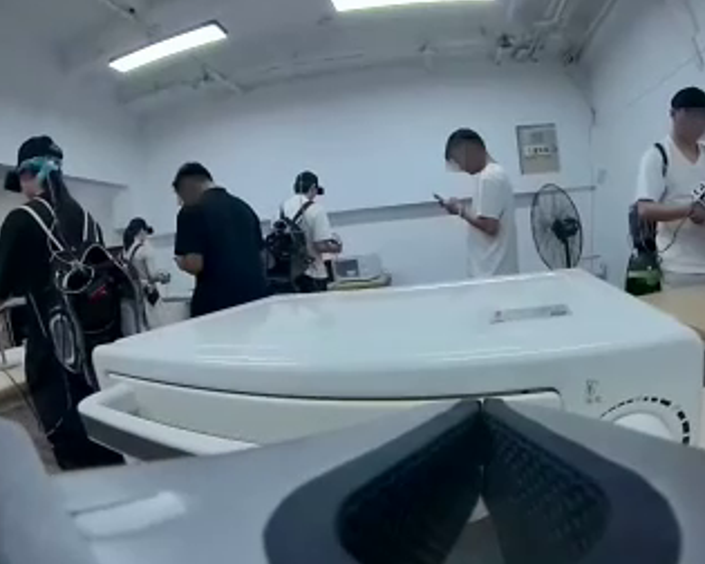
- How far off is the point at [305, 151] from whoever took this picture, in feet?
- 12.7 feet
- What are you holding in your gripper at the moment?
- Nothing that can be seen.
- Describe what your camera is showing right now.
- A white appliance with a handle and a dial sits just beyond the gripper, while several people stand in a white-walled room with a fan and ceiling lights behind it.
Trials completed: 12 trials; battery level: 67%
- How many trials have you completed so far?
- 12 trials
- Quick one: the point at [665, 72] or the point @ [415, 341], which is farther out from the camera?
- the point at [665, 72]
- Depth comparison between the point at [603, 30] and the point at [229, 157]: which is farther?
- the point at [229, 157]
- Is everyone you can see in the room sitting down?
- No, the people in view are standing.
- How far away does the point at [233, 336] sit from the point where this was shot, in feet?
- 0.9 feet
